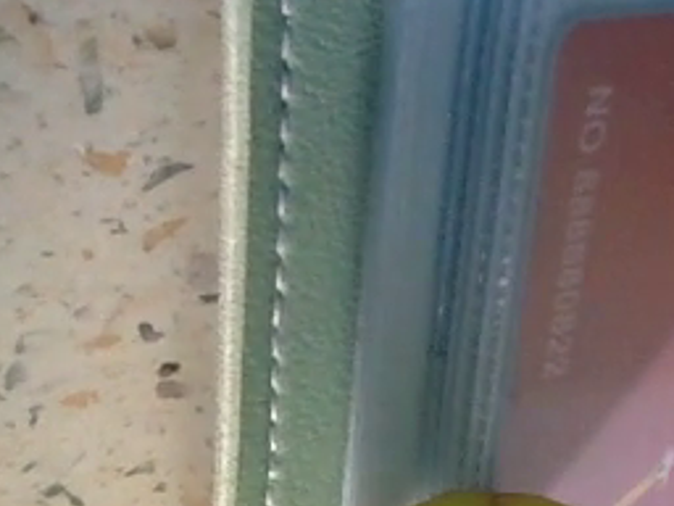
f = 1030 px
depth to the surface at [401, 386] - 89 millimetres
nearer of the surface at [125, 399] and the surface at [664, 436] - the surface at [125, 399]
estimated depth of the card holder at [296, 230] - 81 millimetres
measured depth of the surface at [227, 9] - 76 millimetres
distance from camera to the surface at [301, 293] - 83 millimetres
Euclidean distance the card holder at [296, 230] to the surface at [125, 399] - 20 millimetres
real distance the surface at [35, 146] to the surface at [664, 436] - 70 millimetres
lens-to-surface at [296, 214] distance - 80 millimetres
